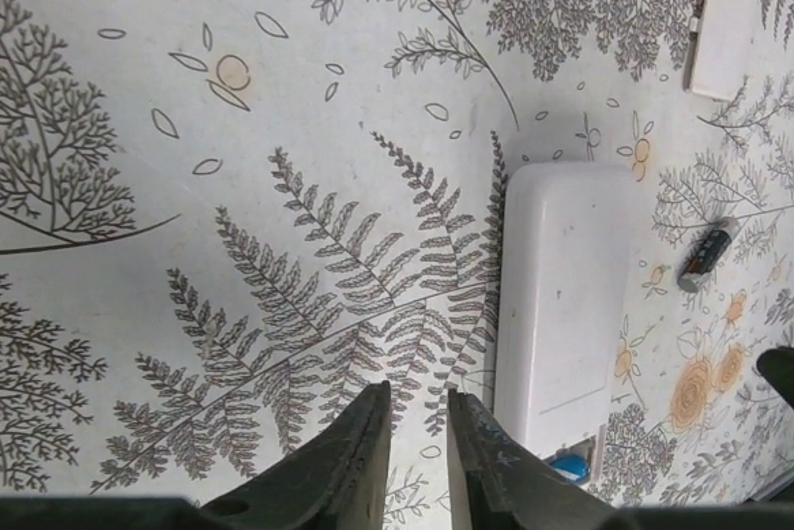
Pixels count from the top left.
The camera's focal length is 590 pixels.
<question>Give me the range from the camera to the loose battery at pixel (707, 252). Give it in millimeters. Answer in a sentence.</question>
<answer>The loose battery at pixel (707, 252) lies at roughly 270 millimeters from the camera.</answer>
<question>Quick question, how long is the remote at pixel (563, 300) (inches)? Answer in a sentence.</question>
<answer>The overall length of the remote at pixel (563, 300) works out to 4.0 inches.</answer>
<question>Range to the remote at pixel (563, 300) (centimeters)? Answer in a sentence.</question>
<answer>In this image, the depth of the remote at pixel (563, 300) is roughly 19.4 centimeters.</answer>
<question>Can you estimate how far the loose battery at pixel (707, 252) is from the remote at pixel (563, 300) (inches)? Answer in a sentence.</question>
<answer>The estimated distance from the loose battery at pixel (707, 252) to the remote at pixel (563, 300) is 4.6 inches.</answer>
